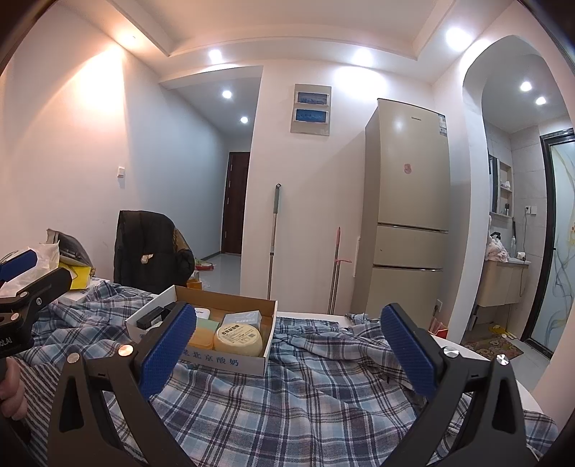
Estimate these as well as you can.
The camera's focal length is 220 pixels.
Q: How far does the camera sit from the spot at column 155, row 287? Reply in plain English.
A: That's 1.33 m.
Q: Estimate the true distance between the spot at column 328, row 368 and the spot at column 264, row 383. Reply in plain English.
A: roughly 0.11 m
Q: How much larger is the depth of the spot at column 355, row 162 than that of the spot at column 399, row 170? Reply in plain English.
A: About 0.50 m further away.
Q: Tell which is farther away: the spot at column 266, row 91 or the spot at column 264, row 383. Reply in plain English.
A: The spot at column 266, row 91 is further away.
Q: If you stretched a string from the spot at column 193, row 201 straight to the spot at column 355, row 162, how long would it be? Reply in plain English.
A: About 2.59 m apart.
